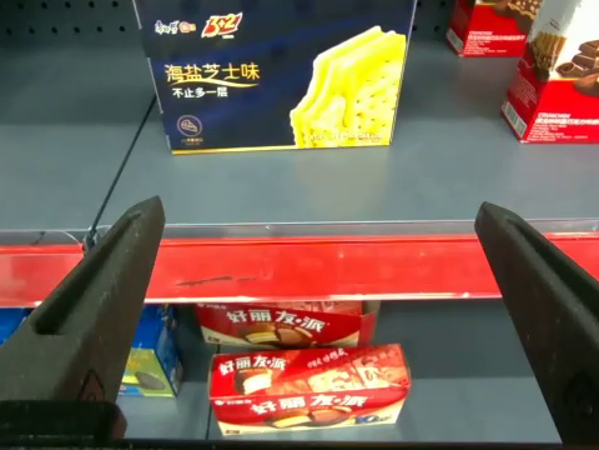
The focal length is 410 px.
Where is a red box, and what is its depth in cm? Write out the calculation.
Location: (316, 388)
Endpoints: (210, 395), (409, 383)
Apparent size = √((409 − 210)² + (395 − 383)²) = 199 px
Actual size ≈ 24.1 cm
Distance = focal length × actual size / apparent size = 410 × 24.1 / 199 = 49.7 cm
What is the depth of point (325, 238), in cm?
23.9
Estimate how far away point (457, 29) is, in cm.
44.4
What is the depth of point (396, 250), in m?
0.239
